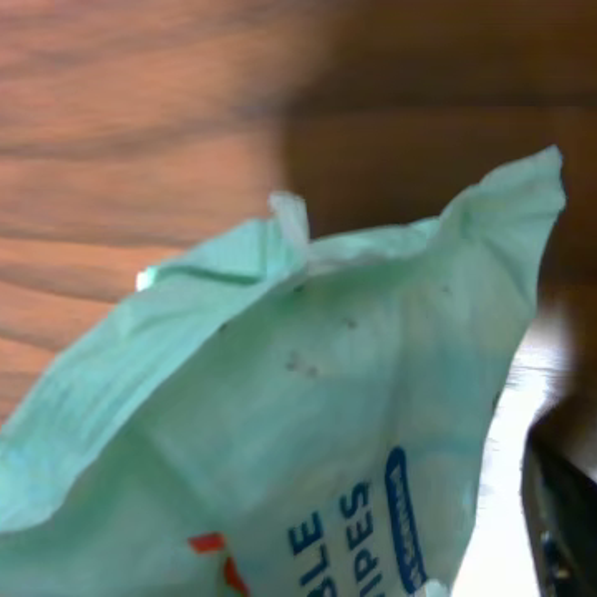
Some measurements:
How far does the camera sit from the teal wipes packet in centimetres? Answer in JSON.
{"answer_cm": 6.2}

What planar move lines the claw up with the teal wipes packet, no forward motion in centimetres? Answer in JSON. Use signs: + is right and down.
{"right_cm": -1.5, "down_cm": -2.9}

